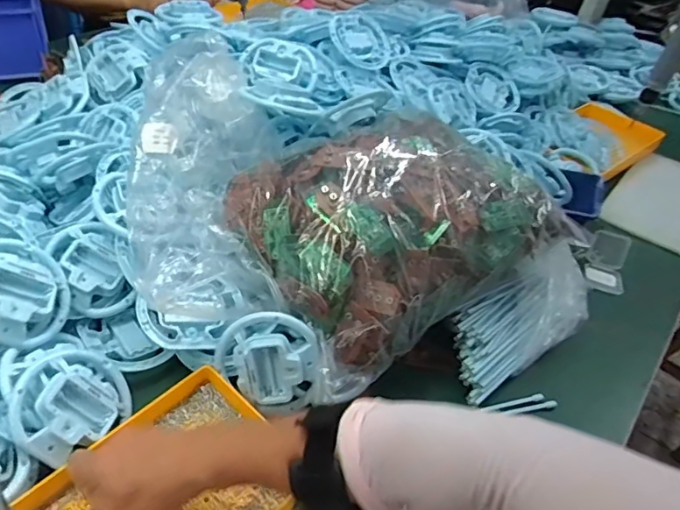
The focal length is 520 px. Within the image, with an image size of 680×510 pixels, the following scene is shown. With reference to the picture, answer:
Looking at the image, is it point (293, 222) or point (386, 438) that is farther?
point (293, 222)

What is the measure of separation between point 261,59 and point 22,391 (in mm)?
474

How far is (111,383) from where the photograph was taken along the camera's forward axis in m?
0.479

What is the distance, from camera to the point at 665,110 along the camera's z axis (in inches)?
41.85

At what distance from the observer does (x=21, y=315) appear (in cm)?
44.2

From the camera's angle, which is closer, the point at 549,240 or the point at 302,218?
the point at 302,218

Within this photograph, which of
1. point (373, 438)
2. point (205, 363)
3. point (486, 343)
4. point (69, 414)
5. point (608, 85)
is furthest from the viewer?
point (608, 85)

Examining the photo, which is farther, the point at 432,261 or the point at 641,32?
the point at 641,32

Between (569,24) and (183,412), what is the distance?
1.050m

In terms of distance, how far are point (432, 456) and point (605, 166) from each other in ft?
2.383

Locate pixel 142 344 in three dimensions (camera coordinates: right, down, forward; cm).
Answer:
(-20.7, 9.4, 52.7)

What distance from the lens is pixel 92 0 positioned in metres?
1.165

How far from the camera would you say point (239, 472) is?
342 mm

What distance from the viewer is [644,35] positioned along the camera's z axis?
112.1cm

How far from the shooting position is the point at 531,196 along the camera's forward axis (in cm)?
58.4

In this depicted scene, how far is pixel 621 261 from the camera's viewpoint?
725 millimetres

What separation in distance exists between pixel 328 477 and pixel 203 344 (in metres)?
0.216

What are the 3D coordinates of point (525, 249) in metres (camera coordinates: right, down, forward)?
(0.196, -0.006, 0.571)

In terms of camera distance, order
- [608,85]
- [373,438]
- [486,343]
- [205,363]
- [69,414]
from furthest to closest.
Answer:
1. [608,85]
2. [486,343]
3. [205,363]
4. [69,414]
5. [373,438]

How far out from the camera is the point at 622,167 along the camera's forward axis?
0.915 metres

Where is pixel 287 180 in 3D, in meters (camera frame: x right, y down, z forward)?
(-0.055, -0.078, 0.542)

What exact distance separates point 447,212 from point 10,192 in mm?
468

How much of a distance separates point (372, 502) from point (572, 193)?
22.65 inches
